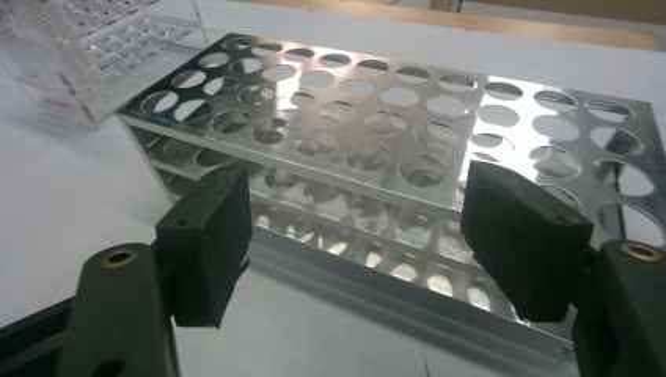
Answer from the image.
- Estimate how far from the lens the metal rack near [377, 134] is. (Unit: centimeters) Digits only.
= 15.2
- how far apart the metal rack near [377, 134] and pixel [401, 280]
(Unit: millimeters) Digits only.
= 72
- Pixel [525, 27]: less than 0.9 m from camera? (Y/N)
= Y
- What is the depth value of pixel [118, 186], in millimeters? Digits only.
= 241
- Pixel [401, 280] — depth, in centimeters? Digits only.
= 16.7
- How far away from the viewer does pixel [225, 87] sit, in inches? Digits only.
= 7.3
